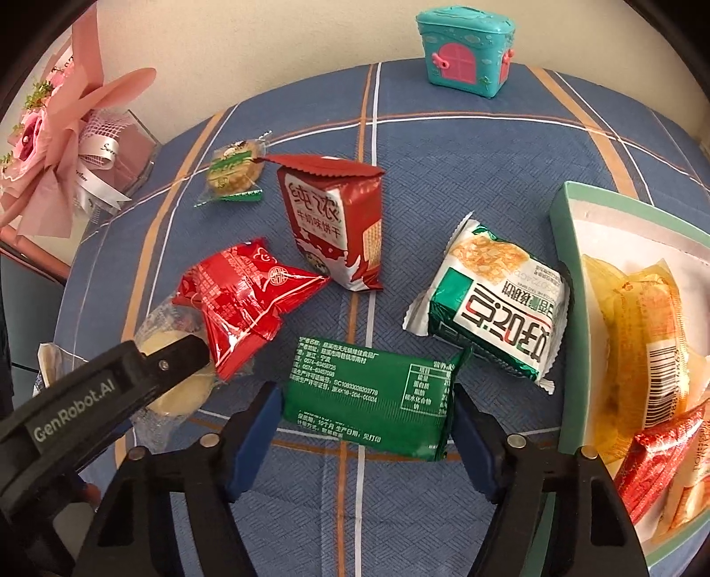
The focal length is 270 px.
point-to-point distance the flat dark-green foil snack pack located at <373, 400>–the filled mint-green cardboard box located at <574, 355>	10 centimeters
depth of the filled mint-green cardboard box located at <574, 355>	10 centimeters
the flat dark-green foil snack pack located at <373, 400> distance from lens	10 centimeters
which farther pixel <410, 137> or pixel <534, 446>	Pixel <410, 137>
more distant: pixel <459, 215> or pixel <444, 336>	Pixel <459, 215>
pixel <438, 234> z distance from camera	14 centimeters
